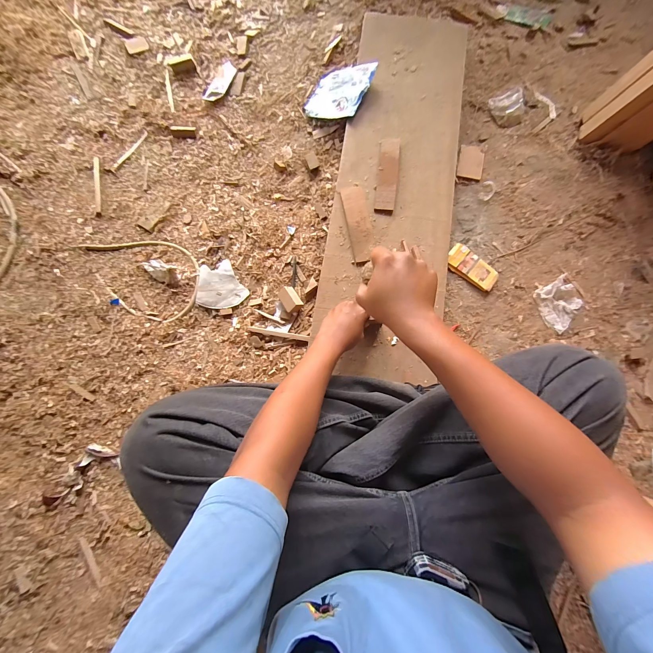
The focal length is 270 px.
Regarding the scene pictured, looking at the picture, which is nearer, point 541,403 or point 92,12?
point 541,403

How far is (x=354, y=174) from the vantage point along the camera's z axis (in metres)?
0.66

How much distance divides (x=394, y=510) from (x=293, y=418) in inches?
6.90

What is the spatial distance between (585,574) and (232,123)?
1035 mm

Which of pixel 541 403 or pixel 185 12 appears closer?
pixel 541 403

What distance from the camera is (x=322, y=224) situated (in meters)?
0.68

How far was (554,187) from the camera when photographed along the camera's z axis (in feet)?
2.25

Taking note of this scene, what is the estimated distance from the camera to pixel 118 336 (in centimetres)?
64.5

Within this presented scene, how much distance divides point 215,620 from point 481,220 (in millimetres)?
814

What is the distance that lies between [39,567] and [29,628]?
0.11 meters

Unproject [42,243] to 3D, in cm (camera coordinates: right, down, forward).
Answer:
(-69.3, -20.2, 67.0)

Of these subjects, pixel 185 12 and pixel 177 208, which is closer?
pixel 177 208

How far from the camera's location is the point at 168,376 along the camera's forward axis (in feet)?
2.04

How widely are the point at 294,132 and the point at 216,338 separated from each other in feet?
1.94

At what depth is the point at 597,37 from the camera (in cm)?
74.4

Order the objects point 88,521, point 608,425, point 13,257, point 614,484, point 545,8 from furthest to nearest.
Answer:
point 545,8 > point 13,257 > point 88,521 > point 608,425 > point 614,484

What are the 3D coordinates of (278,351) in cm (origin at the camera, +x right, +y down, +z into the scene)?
(-11.2, 5.9, 63.7)

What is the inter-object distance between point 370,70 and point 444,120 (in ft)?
0.73

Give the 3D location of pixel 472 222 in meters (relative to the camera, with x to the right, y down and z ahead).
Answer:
(0.359, -0.256, 0.674)

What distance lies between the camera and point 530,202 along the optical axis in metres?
0.68

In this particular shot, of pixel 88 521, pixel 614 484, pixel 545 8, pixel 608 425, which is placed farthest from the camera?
pixel 545 8

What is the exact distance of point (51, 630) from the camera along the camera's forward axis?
54.4 centimetres

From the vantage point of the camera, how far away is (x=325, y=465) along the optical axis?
395mm
